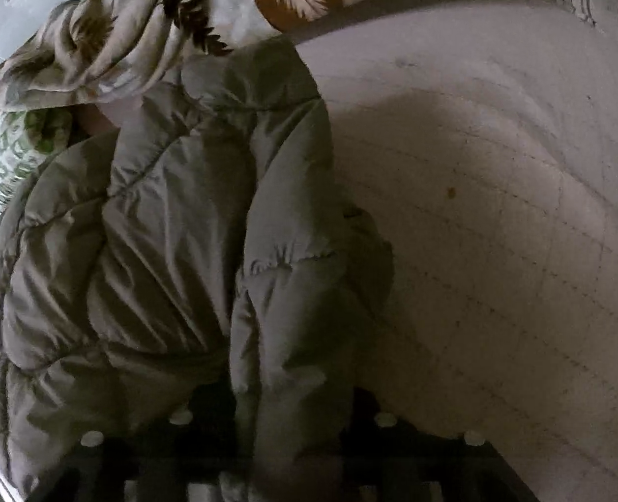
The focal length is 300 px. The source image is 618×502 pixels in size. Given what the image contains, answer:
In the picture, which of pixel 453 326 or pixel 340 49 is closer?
pixel 453 326

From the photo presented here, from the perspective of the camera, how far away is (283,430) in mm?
70

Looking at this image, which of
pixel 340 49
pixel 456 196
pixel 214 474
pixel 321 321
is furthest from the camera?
pixel 340 49

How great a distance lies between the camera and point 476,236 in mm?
143

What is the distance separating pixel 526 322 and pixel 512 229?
0.049 metres

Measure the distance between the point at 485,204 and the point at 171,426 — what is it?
175 mm

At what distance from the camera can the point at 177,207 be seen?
0.128m

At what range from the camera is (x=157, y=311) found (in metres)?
0.130

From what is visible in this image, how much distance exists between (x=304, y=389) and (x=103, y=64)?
0.579 meters

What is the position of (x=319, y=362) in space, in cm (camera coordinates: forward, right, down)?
(8.2, 0.3, 3.1)

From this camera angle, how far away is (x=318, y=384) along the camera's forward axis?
77mm

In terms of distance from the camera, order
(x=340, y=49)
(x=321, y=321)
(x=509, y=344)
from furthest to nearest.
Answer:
(x=340, y=49)
(x=509, y=344)
(x=321, y=321)

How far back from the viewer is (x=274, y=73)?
13.1cm

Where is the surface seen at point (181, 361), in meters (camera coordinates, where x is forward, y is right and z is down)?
(0.130, -0.061, 0.053)

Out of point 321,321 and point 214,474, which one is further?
point 321,321

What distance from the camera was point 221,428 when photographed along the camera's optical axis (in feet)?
0.236

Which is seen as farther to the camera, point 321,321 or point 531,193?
point 531,193

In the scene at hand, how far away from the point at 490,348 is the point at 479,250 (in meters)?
0.050

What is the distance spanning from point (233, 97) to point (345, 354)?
0.124m

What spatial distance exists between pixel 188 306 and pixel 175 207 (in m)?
0.046

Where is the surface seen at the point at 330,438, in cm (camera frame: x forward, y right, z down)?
(7.0, 0.7, 4.9)

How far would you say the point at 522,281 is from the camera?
0.121 meters

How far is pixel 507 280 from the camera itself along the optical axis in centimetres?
12.5
